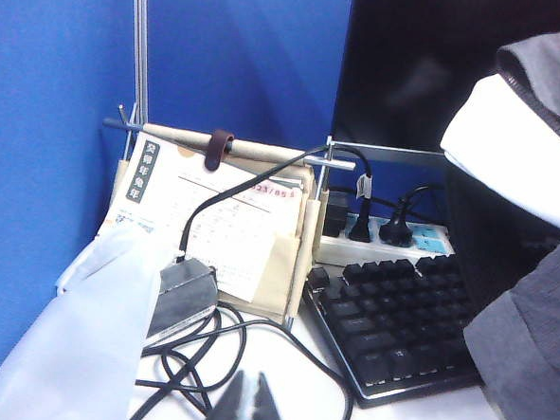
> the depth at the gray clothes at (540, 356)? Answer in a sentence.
The gray clothes at (540, 356) sits 0.227 m from the camera.
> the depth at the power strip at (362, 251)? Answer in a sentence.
The power strip at (362, 251) sits 0.494 m from the camera.
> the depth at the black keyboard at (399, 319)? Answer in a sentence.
The black keyboard at (399, 319) sits 0.370 m from the camera.
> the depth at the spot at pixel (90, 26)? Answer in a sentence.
The spot at pixel (90, 26) sits 0.389 m from the camera.
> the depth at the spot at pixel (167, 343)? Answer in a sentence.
The spot at pixel (167, 343) sits 0.346 m from the camera.
